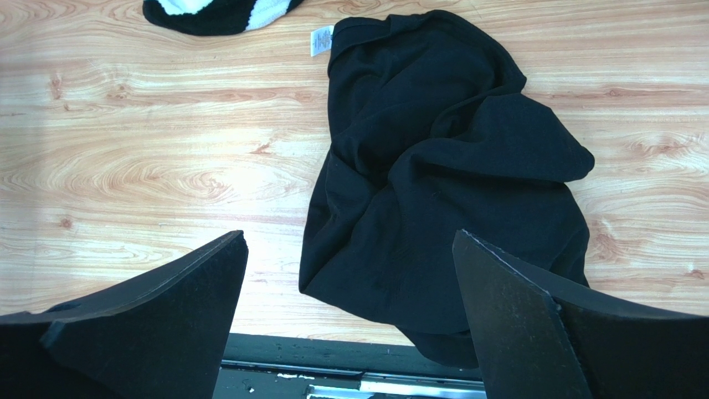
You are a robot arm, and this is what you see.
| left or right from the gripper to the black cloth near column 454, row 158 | right |
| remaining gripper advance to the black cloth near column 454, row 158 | 10.4 centimetres |
